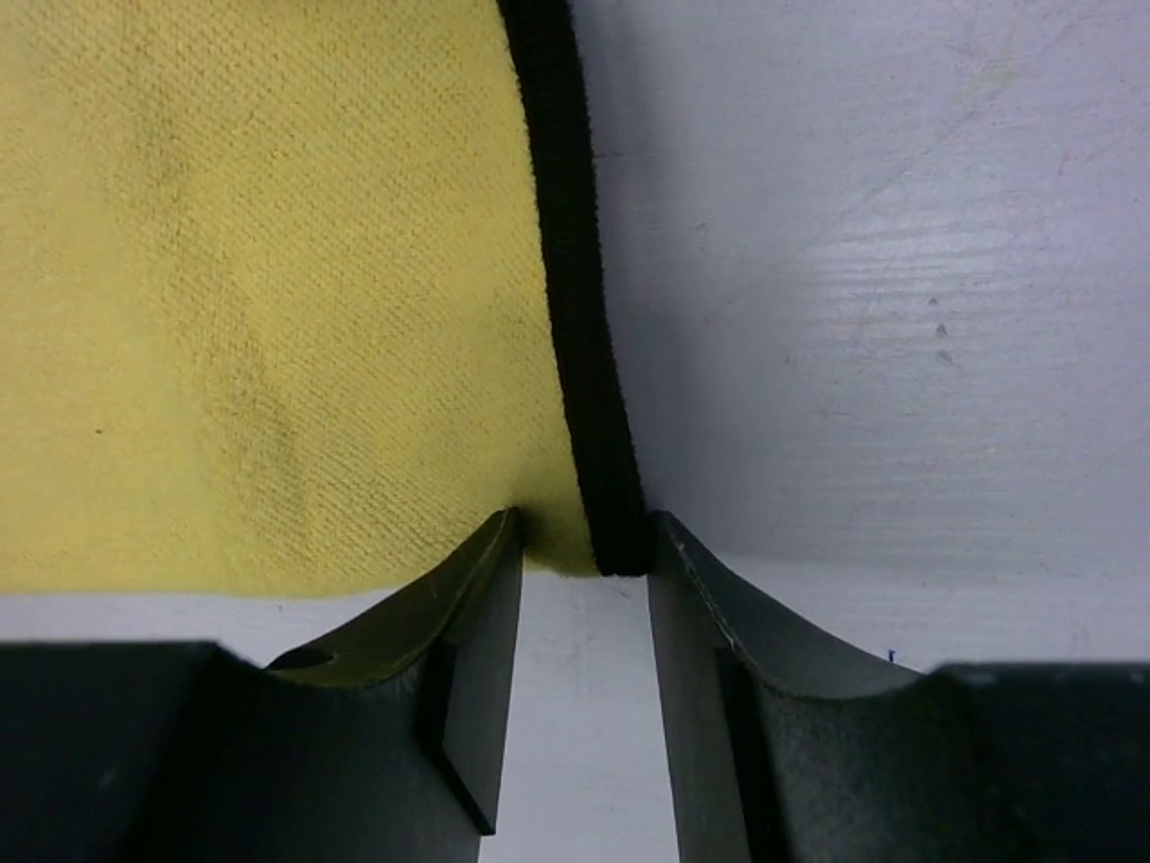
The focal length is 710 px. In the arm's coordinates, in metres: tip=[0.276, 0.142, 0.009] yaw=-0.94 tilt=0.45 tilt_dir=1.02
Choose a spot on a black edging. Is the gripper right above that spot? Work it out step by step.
Black edging: pixel (541, 35)
Where the gripper would land: (582, 527)
Error right in the picture: about -0.005 m
Error up in the picture: about 0.090 m
Picture right, in the arm's axes = (cos(yaw), sin(yaw)) = (cos(-0.94), sin(-0.94)) = (0.590, -0.808)
Picture up, in the arm's axes = (-sin(yaw), cos(yaw)) = (0.808, 0.590)
Move = error right * picture right + error up * picture up = -0.005 * (0.590, -0.808) + 0.090 * (0.808, 0.590) = (0.070, 0.057) m
Target = tip + move = (0.276, 0.142) + (0.070, 0.057) = (0.346, 0.199) m
Length of the move = sqrt(0.070^2 + 0.057^2) = 0.090 m
Lined up (within 0.02 m)? 0.090 >= 0.02, so no
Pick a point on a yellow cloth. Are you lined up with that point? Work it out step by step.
Yellow cloth: pixel (277, 360)
Where the gripper would land: (582, 527)
Error right in the picture: about -0.060 m
Error up in the picture: about 0.035 m
Picture right, in the arm's axes = (cos(yaw), sin(yaw)) = (cos(-0.94), sin(-0.94)) = (0.590, -0.808)
Picture up, in the arm's axes = (-sin(yaw), cos(yaw)) = (0.808, 0.590)
Move = error right * picture right + error up * picture up = -0.060 * (0.590, -0.808) + 0.035 * (0.808, 0.590) = (-0.007, 0.069) m
Target = tip + move = (0.276, 0.142) + (-0.007, 0.069) = (0.269, 0.211) m
Length of the move = sqrt((-0.007)^2 + 0.069^2) = 0.069 m
Lined up (within 0.02 m)? 0.069 >= 0.02, so no
